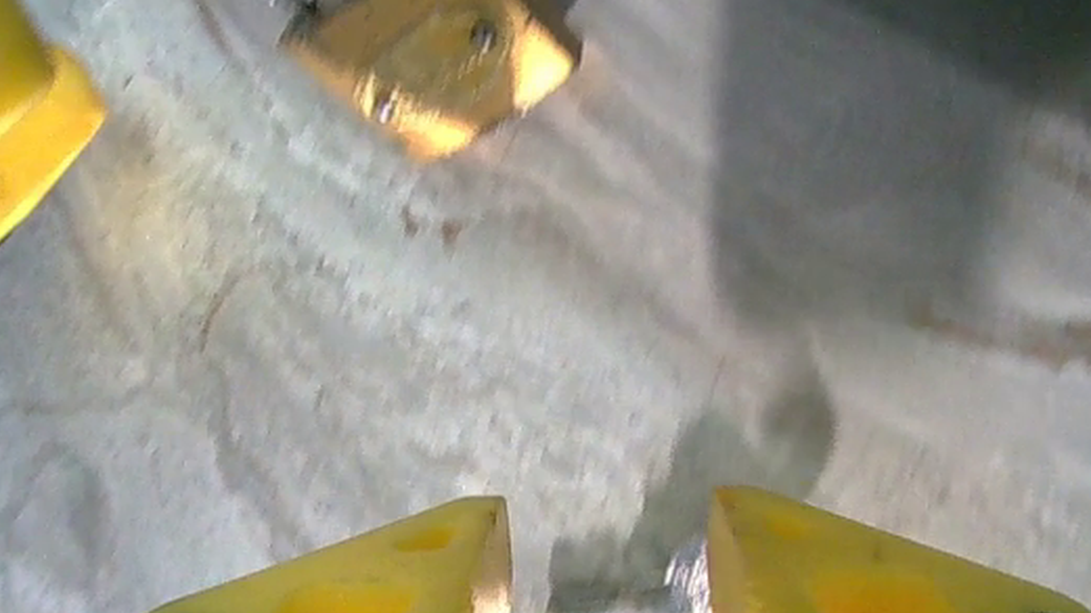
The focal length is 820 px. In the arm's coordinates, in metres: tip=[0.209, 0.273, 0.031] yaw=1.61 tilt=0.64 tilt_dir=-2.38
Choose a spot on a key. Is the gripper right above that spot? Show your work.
Key: at (685, 578)
Spot straight below the gripper: (667, 486)
Offset right in the picture ≈ 0.001 m
Offset up in the picture ≈ -0.013 m
Picture right, in the arm's axes = (cos(yaw), sin(yaw)) = (cos(1.61), sin(1.61)) = (-0.039, 0.999)
Picture up, in the arm's axes = (-sin(yaw), cos(yaw)) = (-0.999, -0.039)
Move = offset right × picture right + offset up × picture up = 0.001 × (-0.039, 0.999) + (-0.013) × (-0.999, -0.039) = (0.013, 0.002) m
Goal = tip + move = (0.209, 0.273) + (0.013, 0.002) = (0.222, 0.275) m
Distance to move = √(0.013² + 0.002²) = 0.013 m
Lined up (within 0.02 m)? 0.013 < 0.02, so yes
